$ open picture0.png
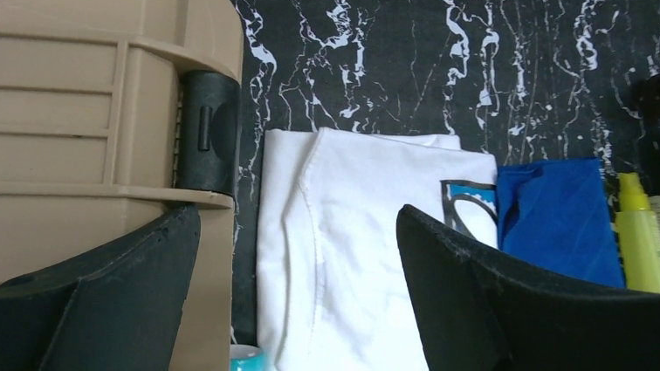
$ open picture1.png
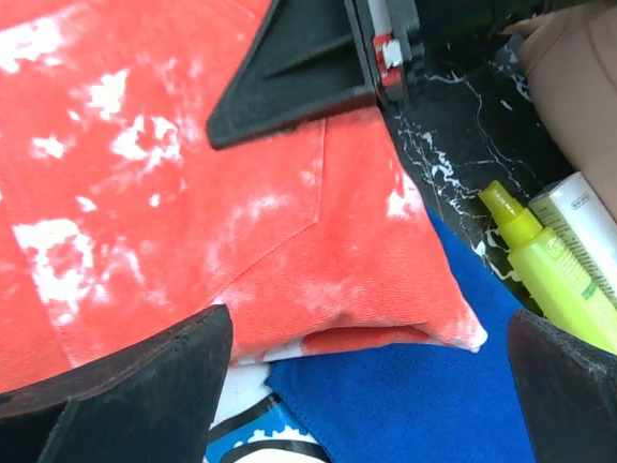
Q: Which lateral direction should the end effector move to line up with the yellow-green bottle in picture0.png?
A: right
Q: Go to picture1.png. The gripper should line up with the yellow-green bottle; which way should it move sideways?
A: right
